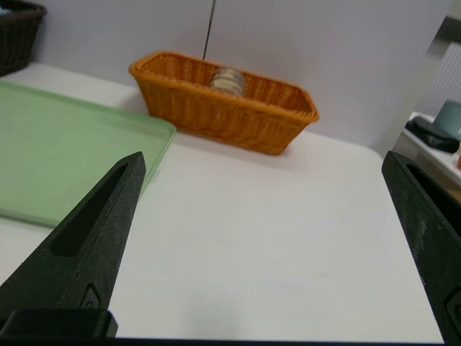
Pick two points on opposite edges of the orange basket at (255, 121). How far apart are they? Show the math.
Physical size ≈ 25.2 cm
Edges: (136, 80), (305, 126)
Size in the image = sqrt((305 - 136)^2 + (126 - 80)^2) = 175 px
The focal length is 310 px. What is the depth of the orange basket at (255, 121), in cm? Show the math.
Depth = focal length * physical size / size in the image = 310 * 25.2 / 175 = 44.6 cm
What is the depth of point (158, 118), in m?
0.496
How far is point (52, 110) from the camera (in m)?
0.448
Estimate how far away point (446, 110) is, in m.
0.846
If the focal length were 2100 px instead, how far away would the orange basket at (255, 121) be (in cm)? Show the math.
Depth = focal length * physical size / size in the image = 2100 * 25.2 / 175 = 302.4 cm
